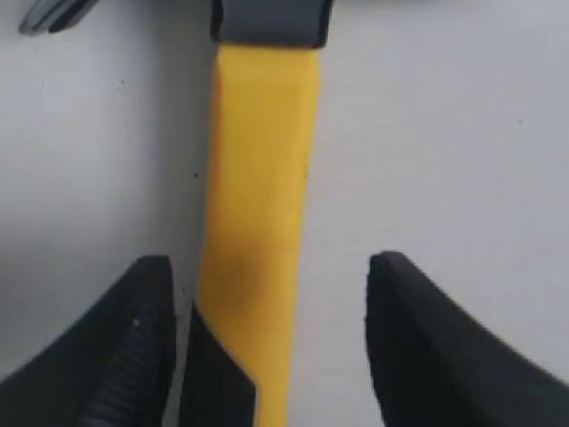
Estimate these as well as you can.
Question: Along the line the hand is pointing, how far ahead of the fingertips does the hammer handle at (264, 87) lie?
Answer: Along the gripper's pointing direction, the hammer handle at (264, 87) lies ahead of the fingertips by 1.3 inches.

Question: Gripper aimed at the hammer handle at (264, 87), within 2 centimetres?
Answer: No

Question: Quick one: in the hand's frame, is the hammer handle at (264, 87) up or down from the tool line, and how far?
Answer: The up/down move of the end effector in its own frame that lines it up with the hammer handle at (264, 87) is 1.3 inches up.

